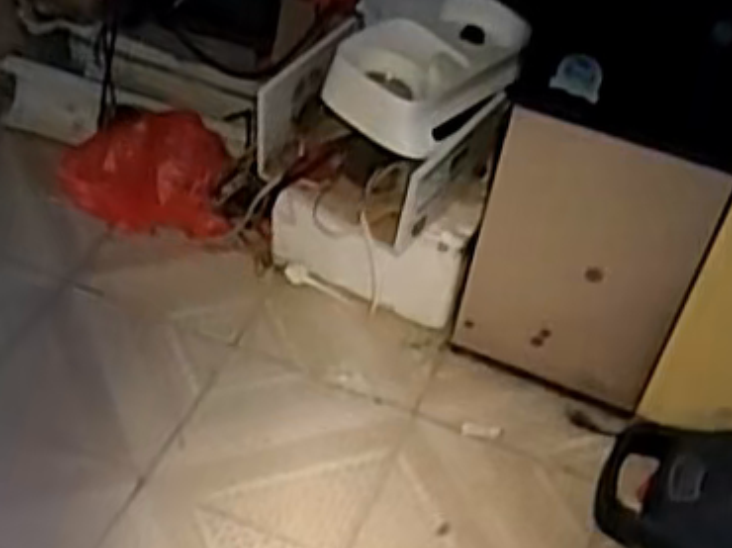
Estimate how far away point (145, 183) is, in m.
1.734
